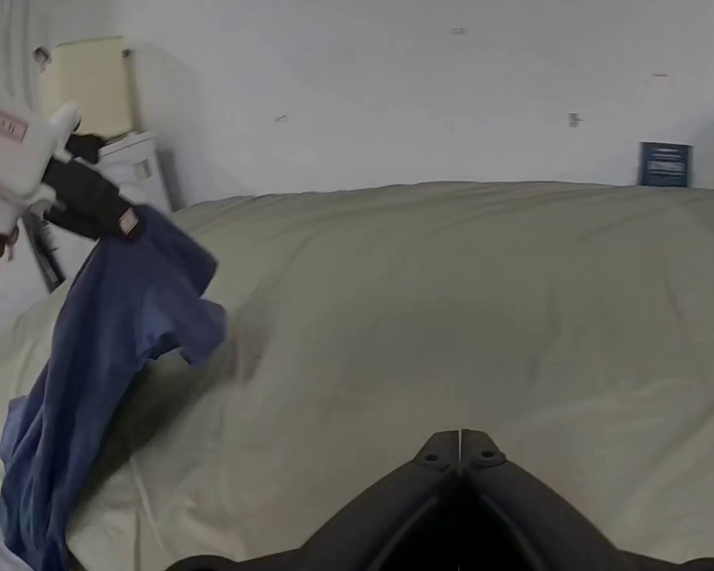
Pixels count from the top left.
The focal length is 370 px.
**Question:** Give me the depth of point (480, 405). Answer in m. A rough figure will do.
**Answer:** 0.33 m

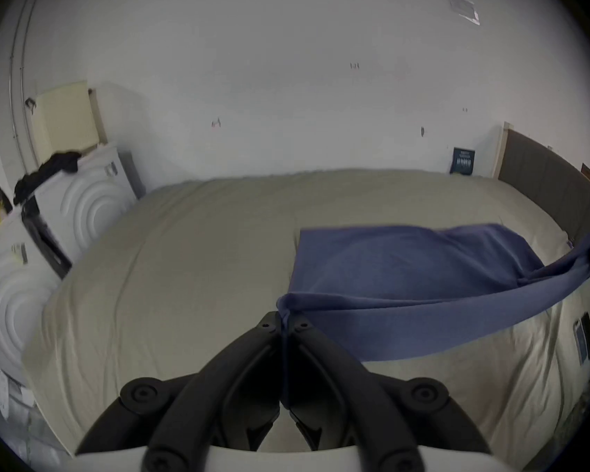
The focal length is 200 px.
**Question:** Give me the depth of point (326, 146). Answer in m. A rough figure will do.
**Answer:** 0.84 m

